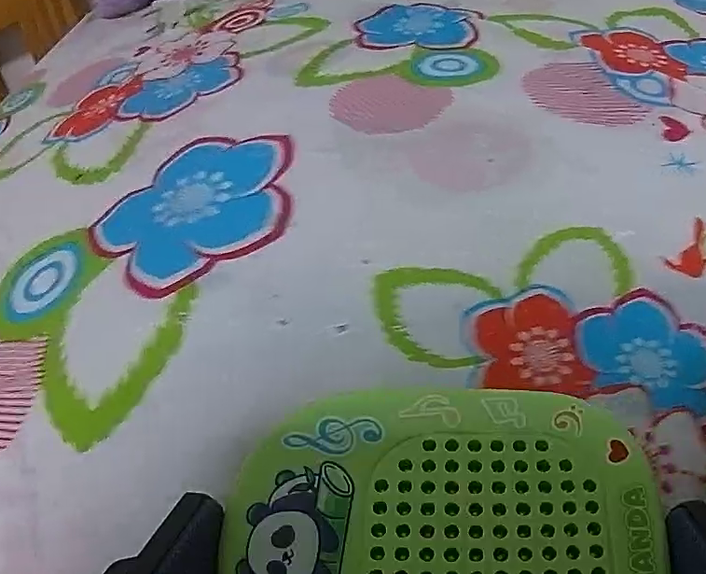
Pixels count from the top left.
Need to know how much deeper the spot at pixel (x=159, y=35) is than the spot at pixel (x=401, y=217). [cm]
19.5 cm
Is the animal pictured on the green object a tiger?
No, the animal pictured on it is a panda.
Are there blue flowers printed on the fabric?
Yes, there are several blue flowers printed on the fabric.
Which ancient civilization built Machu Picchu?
Machu Picchu was built by the Inca civilization.
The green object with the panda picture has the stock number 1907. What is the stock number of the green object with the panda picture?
Its stock number is 1907.
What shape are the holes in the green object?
Round.
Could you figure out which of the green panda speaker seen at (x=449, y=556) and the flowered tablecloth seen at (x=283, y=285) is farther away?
the flowered tablecloth
